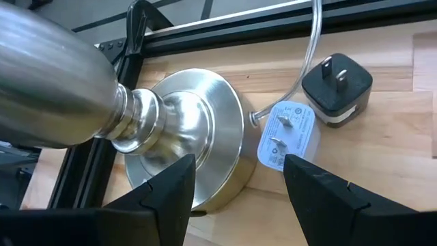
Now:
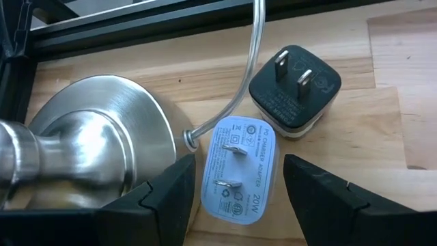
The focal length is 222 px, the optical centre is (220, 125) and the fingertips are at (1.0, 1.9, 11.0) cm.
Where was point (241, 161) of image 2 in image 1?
[288, 130]
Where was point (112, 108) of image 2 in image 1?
[201, 91]
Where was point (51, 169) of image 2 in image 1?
[169, 126]
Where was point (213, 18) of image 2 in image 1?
[279, 30]
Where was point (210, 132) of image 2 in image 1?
[268, 114]
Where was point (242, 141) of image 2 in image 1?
[291, 118]
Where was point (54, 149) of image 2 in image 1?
[171, 113]
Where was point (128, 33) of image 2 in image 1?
[212, 40]
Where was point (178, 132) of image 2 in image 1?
[245, 112]
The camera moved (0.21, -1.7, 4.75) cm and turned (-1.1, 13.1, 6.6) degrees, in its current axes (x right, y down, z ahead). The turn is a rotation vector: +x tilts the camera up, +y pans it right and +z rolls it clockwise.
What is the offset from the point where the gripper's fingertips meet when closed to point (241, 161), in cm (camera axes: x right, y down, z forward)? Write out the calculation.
Match in image 1: (288, 130)
Lens distortion: small
Corrected for the turn = (288, 130) rotated by (1.1, -13.1, -6.6) degrees = (235, 121)
Parallax in y = 121 - 161 = -40 px
Pixels from centre = 121 - 125 = -4 px
Depth = (focal length * move down - pixels from centre * move ahead) / parallax = (222 * (-1.7) - (-4) * 4.75) / (-40) = (-377.4 - (-19)) / (-40) = -358.4 / (-40) = 9.0 cm
Right of the camera = (x - centre x) * depth / focal length = (241 - 220) * 9.0 / 222 = 0.9 cm
Down from the camera = (y - centre y) * depth / focal length = (161 - 125) * 9.0 / 222 = 1.5 cm
From the fingertips = (right, down, depth) - fingertips = (0.9, 1.5, 9.0) - (1.0, 1.9, 11.0) = (-0.1, -0.4, -2.0) cm
Is that point where the fingertips would close? maybe
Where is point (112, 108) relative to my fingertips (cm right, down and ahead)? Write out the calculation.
Match in image 1: (201, 91)
Lens distortion: small
Corrected for the turn = (201, 91) rotated by (1.1, -13.1, -6.6) degrees = (144, 90)
Parallax in x = 144 - 112 = 32 px
Pixels from centre = 144 - 220 = -76 px
Depth = (focal length * move right - pixels from centre * move ahead) / parallax = (222 * 0.21 - (-76) * 4.75) / 32 = (46.62 - (-361)) / 32 = 407.62 / 32 = 12.7 cm
Right of the camera = (x - centre x) * depth / focal length = (112 - 220) * 12.7 / 222 = -6.2 cm
Down from the camera = (y - centre y) * depth / focal length = (108 - 125) * 12.7 / 222 = -1.0 cm
From the fingertips = (right, down, depth) - fingertips = (-6.2, -1.0, 12.7) - (1.0, 1.9, 11.0) = (-7.2, -2.9, 1.7) cm
Is that point where the fingertips would close? no
